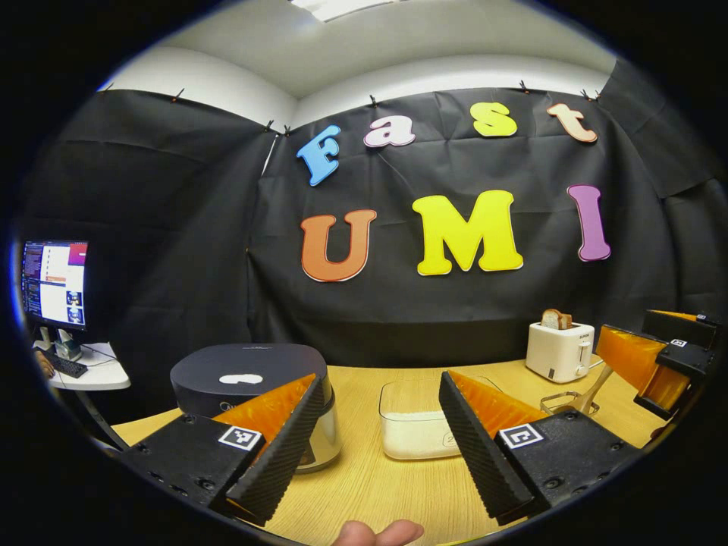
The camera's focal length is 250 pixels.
Does the point at [206, 261] or the white toaster @ [559, 351] sit farther from the camera? Return JSON.
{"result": "point at [206, 261]"}

Would you say the point at [477, 264] or the point at [447, 402] is farther from the camera? Return JSON.
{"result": "point at [477, 264]"}

If I'm looking through this camera, how far away is the point at [445, 211], in centimetres? Return JSON.
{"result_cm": 70.3}

How much distance lies between the point at [435, 148] and the white toaster @ [559, 351], point to point, in centimetres? Return JSON.
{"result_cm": 81.7}

What's the depth of the point at [276, 111] in this frame, in centimetres? Return JSON.
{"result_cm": 141.5}

the depth at the point at [435, 148], in centimetres? Return JSON.
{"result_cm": 73.3}

Give me the direct distance from the point at [445, 211] to the point at [477, 264]. Use centimetres. Return JSON.
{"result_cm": 21.1}

The point at [419, 337]: less than 150 cm from camera? Return JSON.
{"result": true}

